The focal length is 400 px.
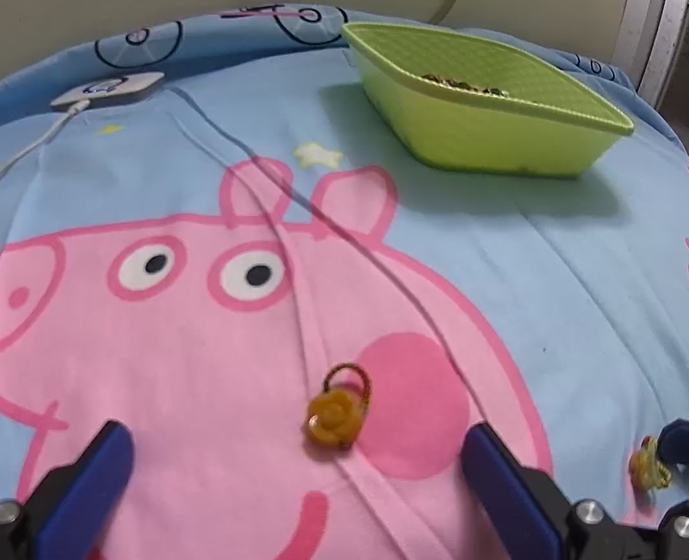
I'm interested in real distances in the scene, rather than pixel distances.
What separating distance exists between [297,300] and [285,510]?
0.072m

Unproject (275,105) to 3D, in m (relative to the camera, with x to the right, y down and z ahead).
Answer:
(-0.043, -0.119, 0.251)

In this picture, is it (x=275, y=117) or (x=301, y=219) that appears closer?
(x=301, y=219)

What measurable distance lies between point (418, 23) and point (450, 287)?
32.5 cm

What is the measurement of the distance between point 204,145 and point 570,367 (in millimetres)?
211

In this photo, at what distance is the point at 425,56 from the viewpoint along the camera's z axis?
29.2 cm

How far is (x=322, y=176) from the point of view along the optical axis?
0.193m

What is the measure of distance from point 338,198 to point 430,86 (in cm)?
6.9

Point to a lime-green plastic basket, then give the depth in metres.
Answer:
(484, 123), 0.178 metres

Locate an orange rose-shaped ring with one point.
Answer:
[335,416]

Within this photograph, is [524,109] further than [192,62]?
No

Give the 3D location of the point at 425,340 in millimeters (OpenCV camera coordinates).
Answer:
(28, 20, 135)

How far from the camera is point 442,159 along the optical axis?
0.677 ft

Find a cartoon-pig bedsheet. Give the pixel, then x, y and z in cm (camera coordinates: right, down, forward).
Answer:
(185, 325), at (-5.4, 1.5, 12.9)

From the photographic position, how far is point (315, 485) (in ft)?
0.323

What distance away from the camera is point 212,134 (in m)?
0.219

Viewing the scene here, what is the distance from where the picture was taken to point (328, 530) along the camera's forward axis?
3.55 inches

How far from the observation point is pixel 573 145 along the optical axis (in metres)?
0.196

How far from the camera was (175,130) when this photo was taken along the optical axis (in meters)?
0.222

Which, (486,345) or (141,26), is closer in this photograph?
(486,345)
